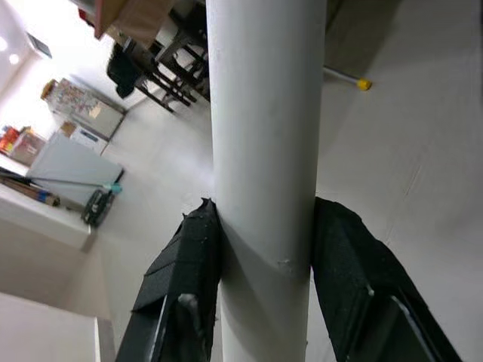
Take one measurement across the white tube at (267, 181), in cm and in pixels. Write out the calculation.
Real size ~ 2.7 cm
Edge pixels: (215, 181), (315, 181)
Size in pixels = 315 - 215 = 100 px
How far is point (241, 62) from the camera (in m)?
0.07
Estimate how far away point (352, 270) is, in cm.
6.4
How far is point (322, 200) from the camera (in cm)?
8.8
